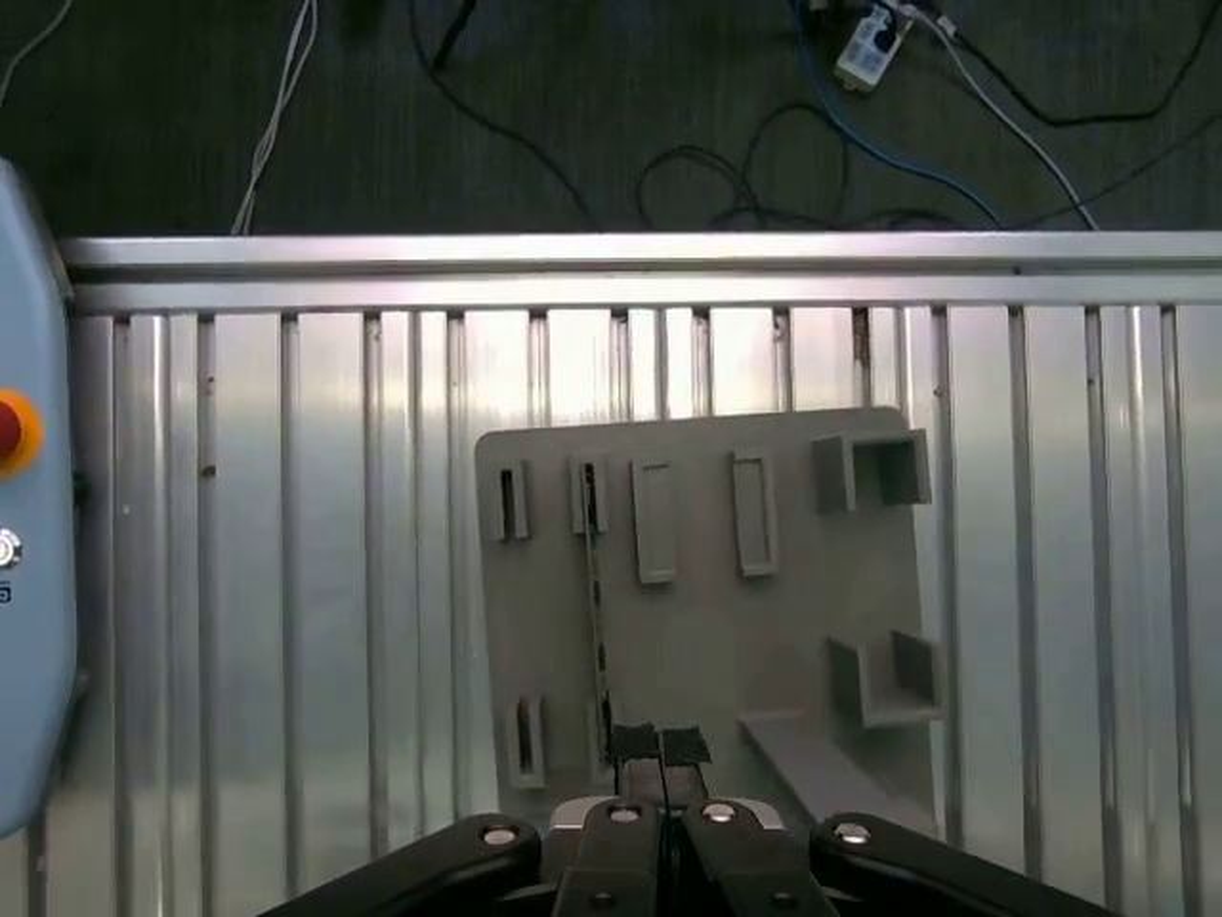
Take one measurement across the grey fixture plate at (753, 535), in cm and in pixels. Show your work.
Real size ≈ 20.5 cm
Opposite edges: (489, 644), (920, 616)
Size in the image = √((920 - 489)² + (644 - 616)²) = 432 px
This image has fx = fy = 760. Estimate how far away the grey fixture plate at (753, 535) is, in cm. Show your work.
Distance from the camera = focal length × real size / size in the image = 760 × 20.5 / 432 = 36.1 cm
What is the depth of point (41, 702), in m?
0.314
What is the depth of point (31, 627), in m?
0.314
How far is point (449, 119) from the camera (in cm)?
119.6
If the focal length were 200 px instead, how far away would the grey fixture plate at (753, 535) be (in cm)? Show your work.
Distance from the camera = focal length × real size / size in the image = 200 × 20.5 / 432 = 9.5 cm
